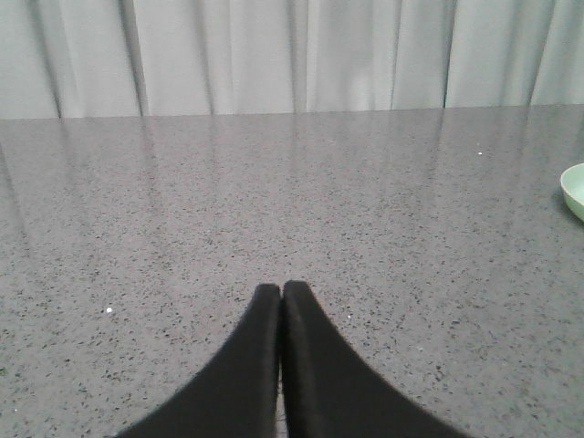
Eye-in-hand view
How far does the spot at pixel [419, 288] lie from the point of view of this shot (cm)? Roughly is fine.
30 centimeters
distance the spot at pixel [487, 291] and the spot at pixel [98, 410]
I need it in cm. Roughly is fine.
24 centimeters
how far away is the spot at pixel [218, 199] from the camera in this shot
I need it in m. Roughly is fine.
0.44 meters
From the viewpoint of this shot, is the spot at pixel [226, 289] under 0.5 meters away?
yes
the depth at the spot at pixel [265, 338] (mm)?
83 millimeters
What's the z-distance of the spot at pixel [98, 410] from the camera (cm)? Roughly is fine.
22 centimeters
